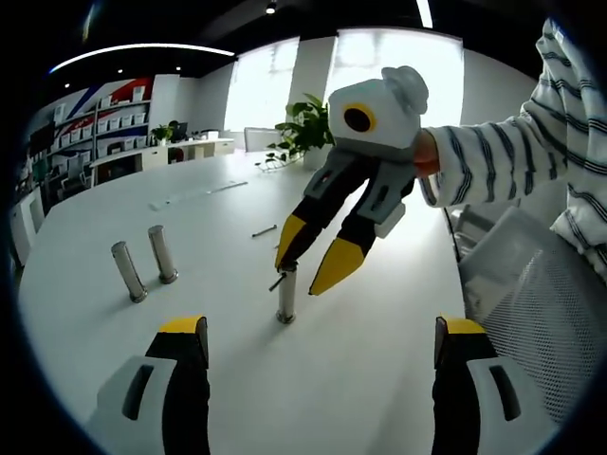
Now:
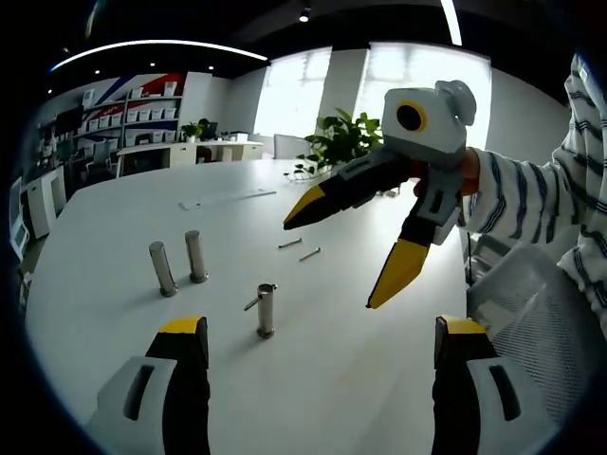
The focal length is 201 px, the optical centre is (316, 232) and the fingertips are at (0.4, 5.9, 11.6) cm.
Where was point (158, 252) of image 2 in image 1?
[121, 253]
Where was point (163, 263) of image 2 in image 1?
[128, 265]
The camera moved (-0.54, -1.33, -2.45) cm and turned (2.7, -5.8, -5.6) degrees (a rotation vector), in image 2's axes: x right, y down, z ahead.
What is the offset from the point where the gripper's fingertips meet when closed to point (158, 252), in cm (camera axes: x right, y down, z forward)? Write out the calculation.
Same point in image 1: (121, 253)
Lens distortion: too large to triangulate
Depth by eye ~ 16.3 cm
Right of the camera ~ -16.7 cm
Down from the camera ~ 2.2 cm
From the fingertips = (right, down, depth) - fingertips = (-16.7, 2.2, 16.3) - (0.4, 5.9, 11.6) = (-17.1, -3.7, 4.7) cm
Would the fingertips close on that exact spot? no
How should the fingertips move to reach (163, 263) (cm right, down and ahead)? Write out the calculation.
Same point in image 1: (128, 265)
Lens distortion: too large to triangulate
Depth by eye ~ 17.1 cm
Right of the camera ~ -16.7 cm
Down from the camera ~ 3.4 cm
From the fingertips = (right, down, depth) - fingertips = (-16.7, 3.4, 17.1) - (0.4, 5.9, 11.6) = (-17.1, -2.5, 5.5) cm
Would the fingertips close on that exact spot? no
